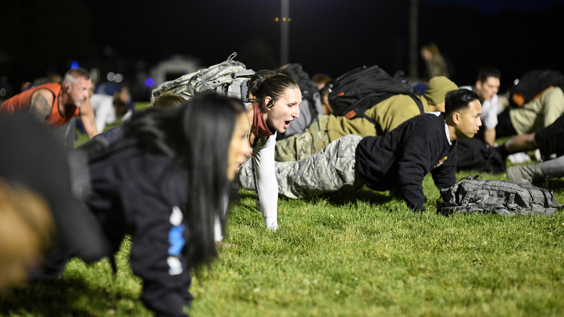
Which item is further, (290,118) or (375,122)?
(375,122)

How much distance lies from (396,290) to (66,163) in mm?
2127

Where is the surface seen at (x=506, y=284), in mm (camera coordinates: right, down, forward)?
(1487, 833, 3260)

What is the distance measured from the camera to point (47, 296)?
3.13 meters

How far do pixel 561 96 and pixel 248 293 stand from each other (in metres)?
7.05

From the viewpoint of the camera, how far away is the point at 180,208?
224 cm

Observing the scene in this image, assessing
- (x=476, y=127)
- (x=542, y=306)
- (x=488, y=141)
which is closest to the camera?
(x=542, y=306)

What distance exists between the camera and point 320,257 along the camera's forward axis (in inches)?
150

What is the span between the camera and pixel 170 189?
7.10 feet

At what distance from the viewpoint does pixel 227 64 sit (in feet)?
16.3

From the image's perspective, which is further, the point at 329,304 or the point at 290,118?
the point at 290,118

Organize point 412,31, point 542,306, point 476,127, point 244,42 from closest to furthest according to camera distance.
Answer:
1. point 542,306
2. point 476,127
3. point 412,31
4. point 244,42

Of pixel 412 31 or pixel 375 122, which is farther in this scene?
pixel 412 31

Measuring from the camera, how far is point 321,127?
6.81m

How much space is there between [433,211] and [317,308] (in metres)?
2.70

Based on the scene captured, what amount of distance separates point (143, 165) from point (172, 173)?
136 mm

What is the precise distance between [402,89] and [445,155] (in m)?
1.60

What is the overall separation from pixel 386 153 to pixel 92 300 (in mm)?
3295

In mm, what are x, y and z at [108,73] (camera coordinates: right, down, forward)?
(-15933, -7791, 45344)

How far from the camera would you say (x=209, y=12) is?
2864 inches

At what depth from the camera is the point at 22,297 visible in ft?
10.1

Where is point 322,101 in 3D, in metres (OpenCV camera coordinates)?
(0.63, -0.90, 7.68)

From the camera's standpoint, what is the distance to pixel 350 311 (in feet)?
9.25
